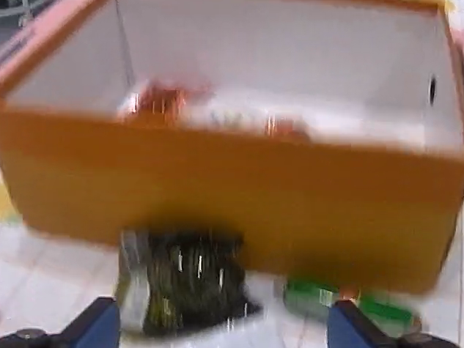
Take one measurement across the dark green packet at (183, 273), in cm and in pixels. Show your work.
Physical span: about 6.2 cm
Edge pixels: (179, 230), (189, 335)
Span in pixels = sqrt((189 - 179)^2 + (335 - 230)^2) = 105 px
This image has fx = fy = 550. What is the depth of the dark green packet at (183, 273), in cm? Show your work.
Distance from the camera = focal length * physical span / span in pixels = 550 * 6.2 / 105 = 32.5 cm
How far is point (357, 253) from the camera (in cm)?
30.5
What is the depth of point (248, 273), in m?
0.341
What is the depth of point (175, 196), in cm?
31.1
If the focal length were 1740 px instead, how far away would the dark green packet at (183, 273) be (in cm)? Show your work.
Distance from the camera = focal length * physical span / span in pixels = 1740 * 6.2 / 105 = 102.7 cm
